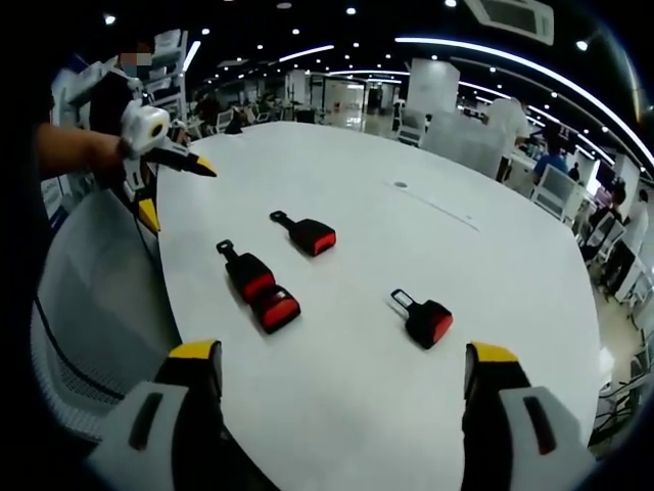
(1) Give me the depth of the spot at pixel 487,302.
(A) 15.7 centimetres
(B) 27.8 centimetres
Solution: B
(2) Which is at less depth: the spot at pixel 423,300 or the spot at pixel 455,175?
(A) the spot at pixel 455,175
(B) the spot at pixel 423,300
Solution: B
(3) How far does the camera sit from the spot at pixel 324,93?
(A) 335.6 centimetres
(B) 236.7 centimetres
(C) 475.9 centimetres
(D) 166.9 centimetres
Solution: C
